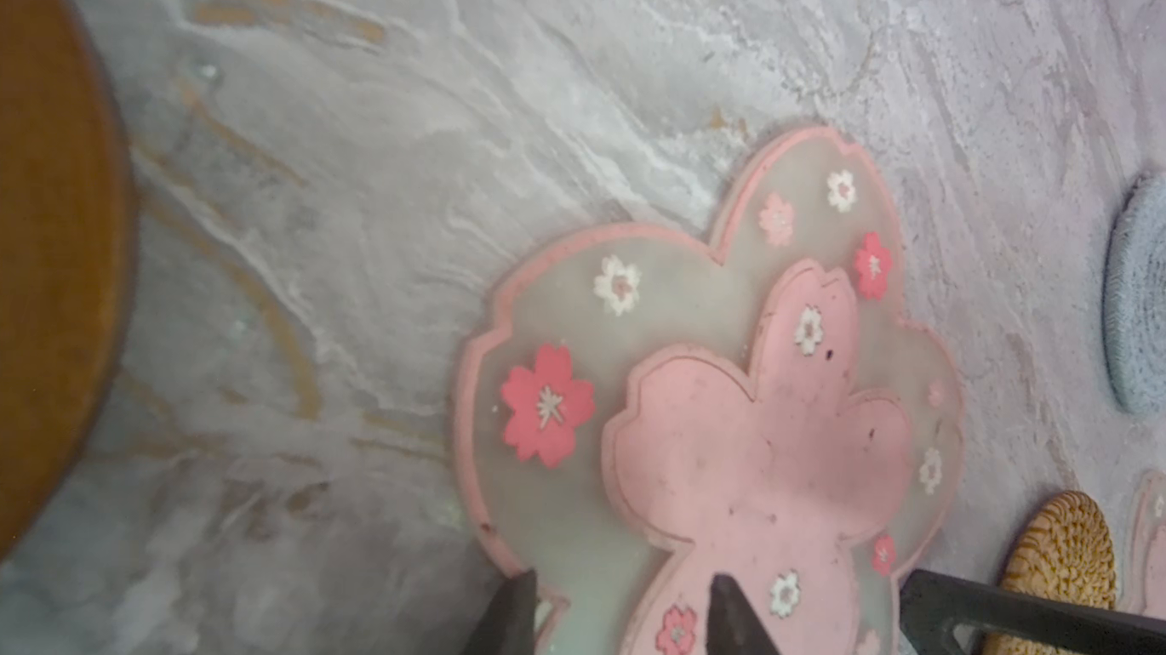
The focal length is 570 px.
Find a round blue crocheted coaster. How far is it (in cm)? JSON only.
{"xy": [1153, 261], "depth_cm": 25.2}
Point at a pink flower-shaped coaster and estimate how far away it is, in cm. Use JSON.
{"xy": [711, 407], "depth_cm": 11.6}
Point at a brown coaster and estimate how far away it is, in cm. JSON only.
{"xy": [1063, 566], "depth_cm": 21.4}
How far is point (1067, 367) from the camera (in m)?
0.221
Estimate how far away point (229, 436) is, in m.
0.074
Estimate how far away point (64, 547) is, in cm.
6.6
